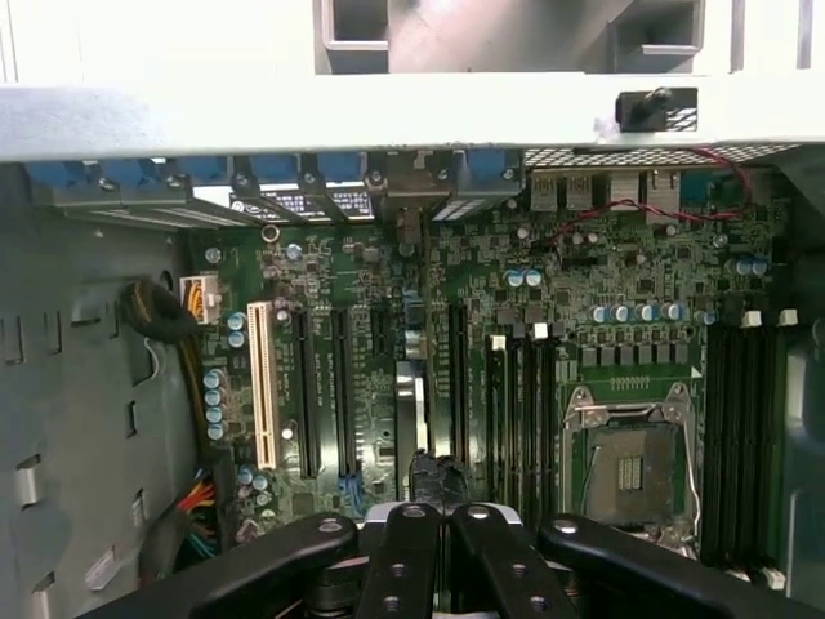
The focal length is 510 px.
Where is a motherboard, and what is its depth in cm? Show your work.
Pixel: (529, 341)
Endpoints: (204, 359), (774, 359)
Size in pixels = 774 - 204 = 570 px
True size: about 30.8 cm
Distance from the camera = focal length * true size / size in pixels = 510 * 30.8 / 570 = 27.6 cm
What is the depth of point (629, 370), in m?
0.277
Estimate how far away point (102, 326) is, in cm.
19.1
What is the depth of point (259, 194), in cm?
15.7
